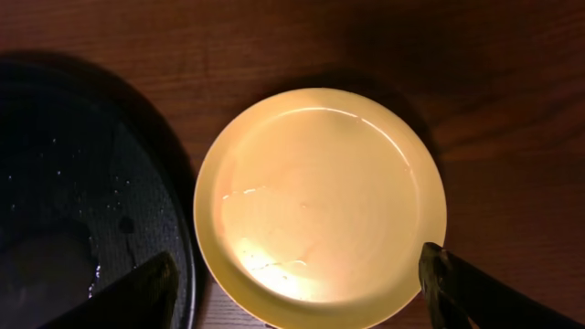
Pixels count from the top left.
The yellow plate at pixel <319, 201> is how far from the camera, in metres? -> 0.239
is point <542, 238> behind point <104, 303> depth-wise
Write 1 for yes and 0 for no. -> 1
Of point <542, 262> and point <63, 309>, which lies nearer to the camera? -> point <542, 262>
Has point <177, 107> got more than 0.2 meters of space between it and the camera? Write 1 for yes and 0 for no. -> 1
